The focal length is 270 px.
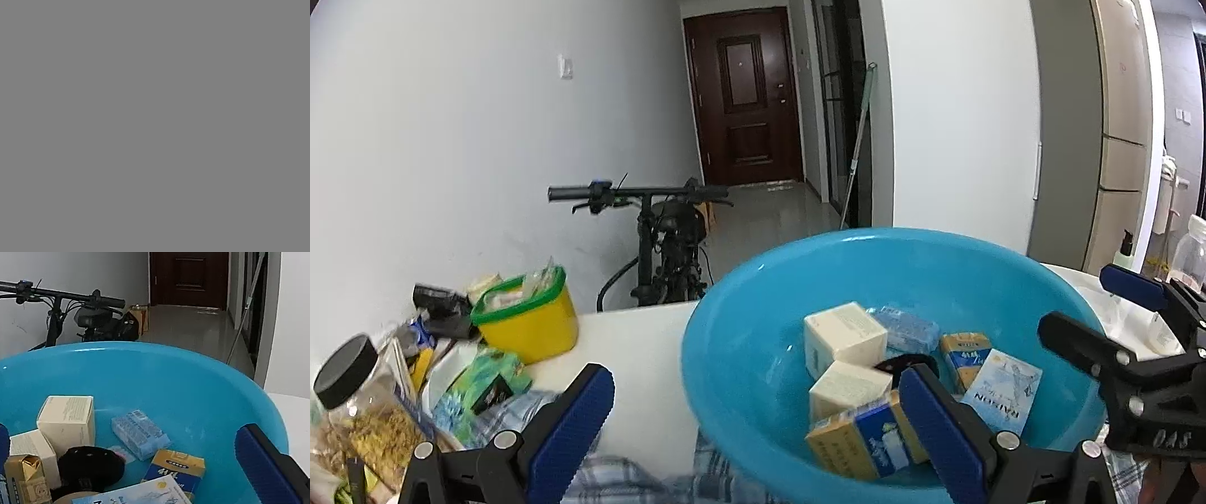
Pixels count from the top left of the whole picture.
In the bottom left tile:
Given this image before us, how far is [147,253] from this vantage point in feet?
11.811

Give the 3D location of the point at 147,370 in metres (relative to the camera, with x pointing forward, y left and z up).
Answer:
(0.358, 0.010, 0.011)

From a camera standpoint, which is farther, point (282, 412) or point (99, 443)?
point (282, 412)

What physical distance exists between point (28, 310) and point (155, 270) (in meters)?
2.982

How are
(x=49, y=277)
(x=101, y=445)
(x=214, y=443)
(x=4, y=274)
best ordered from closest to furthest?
(x=214, y=443) < (x=101, y=445) < (x=4, y=274) < (x=49, y=277)

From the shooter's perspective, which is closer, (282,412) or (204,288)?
(282,412)

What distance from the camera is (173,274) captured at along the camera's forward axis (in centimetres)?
381.6

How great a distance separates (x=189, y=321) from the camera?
3552 millimetres

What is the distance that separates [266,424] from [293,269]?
4.242ft

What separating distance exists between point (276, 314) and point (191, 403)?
1218 mm

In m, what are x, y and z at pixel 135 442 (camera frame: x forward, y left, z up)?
(0.296, 0.020, -0.074)

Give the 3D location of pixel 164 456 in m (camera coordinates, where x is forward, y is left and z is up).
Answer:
(0.278, -0.011, -0.083)

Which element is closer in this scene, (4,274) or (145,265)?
(4,274)

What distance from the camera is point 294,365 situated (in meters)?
1.398

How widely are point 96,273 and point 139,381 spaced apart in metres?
1.891

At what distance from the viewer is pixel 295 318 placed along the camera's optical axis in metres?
1.284

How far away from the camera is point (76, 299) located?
861 millimetres

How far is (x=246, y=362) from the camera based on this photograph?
2392 millimetres

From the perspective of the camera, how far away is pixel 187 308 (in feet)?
13.462

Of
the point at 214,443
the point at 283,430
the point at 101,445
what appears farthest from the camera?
the point at 101,445

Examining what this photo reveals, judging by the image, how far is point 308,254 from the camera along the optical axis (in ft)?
3.665

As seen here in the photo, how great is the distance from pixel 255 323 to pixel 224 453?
7.668 feet

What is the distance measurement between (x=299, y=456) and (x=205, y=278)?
3827mm
